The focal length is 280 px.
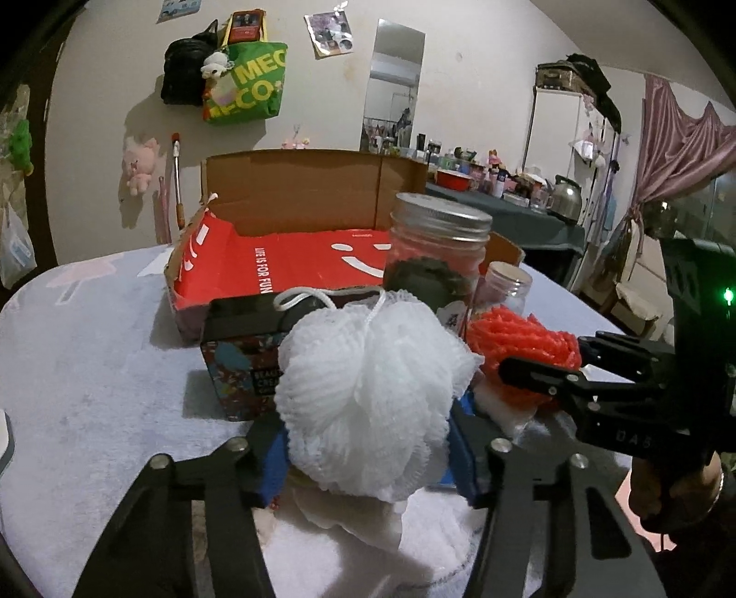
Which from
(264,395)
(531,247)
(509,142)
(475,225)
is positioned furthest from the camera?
(509,142)

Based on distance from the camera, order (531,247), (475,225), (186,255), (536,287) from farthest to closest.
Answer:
(531,247) > (536,287) > (186,255) > (475,225)

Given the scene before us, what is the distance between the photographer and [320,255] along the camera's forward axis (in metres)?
0.365

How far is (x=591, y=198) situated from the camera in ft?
4.898

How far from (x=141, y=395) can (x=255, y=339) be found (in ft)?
0.385

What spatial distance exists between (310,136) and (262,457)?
4.686ft

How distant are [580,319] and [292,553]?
429 millimetres

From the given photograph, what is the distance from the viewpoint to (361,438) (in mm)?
85

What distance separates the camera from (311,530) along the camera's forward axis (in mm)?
107

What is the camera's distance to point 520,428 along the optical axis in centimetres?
15.3

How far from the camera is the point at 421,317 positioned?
0.338ft

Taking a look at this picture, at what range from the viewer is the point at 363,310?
10.6 centimetres

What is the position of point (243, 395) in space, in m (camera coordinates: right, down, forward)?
(-0.071, 0.043, 0.145)

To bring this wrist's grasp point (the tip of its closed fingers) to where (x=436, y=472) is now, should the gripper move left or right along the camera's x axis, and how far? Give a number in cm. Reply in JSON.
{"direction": "right", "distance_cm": 2.6}

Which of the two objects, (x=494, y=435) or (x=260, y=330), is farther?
(x=260, y=330)

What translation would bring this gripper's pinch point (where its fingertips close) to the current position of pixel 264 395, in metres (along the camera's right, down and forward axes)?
(-0.060, 0.009, 0.020)

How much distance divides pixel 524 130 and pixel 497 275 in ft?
7.146

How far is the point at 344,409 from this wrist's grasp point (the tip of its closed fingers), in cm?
4.4

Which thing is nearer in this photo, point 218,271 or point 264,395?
point 264,395

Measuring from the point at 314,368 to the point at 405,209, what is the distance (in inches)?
3.62

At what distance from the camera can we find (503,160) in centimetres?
161.4

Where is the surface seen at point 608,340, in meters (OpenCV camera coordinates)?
(0.181, 0.016, 0.155)

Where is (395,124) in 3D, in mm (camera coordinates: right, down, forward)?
(144, -1044, 1247)

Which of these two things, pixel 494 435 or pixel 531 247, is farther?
pixel 531 247

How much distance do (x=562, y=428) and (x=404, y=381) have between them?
0.573 feet

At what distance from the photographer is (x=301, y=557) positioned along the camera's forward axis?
9.4 cm

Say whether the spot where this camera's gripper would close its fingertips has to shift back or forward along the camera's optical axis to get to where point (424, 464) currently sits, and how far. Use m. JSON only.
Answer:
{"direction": "back", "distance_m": 0.039}
